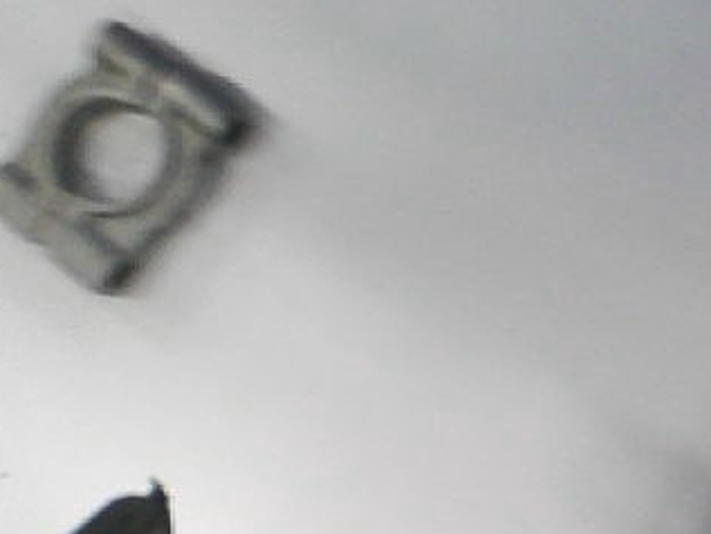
[request] the depth at the point at (552, 218)?
[reply] The point at (552, 218) has a depth from the camera of 23.2 centimeters.
[request] For this image, determine the depth of the point at (128, 247).
[reply] Looking through the camera, the point at (128, 247) is about 24.7 centimeters away.
[request] Camera-to-point at (362, 187) range?
[reply] The camera sees the point at (362, 187) at a depth of 24.5 centimeters.
[request] Please tell me the depth of the point at (297, 508) as seen from the camera.
[reply] Relative to the camera, the point at (297, 508) sits at a depth of 23.6 centimeters.
[request] Camera distance of the point at (245, 431)?
[reply] In camera coordinates, the point at (245, 431) has a depth of 24.2 centimeters.
